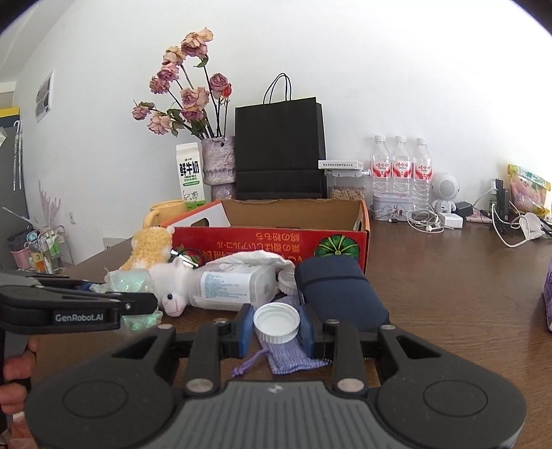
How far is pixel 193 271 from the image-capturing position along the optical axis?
0.28m

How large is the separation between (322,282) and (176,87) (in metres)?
0.95

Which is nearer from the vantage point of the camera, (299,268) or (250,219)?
(299,268)

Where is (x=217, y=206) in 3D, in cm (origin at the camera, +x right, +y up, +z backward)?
(-13.6, 9.8, -57.3)

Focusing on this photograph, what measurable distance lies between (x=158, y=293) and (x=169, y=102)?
89.1 cm

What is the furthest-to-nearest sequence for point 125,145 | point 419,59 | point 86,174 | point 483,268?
point 86,174
point 125,145
point 419,59
point 483,268

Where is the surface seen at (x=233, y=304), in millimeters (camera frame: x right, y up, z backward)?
(-44, -55, -253)

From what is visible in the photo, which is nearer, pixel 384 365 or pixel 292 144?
pixel 384 365

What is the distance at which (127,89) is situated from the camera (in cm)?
86.5

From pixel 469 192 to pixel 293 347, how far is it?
29.86 inches

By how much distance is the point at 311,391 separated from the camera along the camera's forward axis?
0.05 metres

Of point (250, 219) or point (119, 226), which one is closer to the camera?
point (250, 219)

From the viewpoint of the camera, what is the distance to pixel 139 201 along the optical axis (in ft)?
3.42

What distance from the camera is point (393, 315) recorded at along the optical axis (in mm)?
253

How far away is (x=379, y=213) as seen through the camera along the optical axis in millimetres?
613

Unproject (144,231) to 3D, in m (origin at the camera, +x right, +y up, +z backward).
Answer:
(-0.178, 0.024, -0.314)

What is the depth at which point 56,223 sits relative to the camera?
141.7cm

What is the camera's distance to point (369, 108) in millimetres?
642

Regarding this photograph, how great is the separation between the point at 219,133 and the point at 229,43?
0.38 m

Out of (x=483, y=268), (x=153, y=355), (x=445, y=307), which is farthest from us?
(x=483, y=268)

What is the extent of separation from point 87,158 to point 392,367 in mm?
1588

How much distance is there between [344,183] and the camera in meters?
0.65

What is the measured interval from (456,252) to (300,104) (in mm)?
522
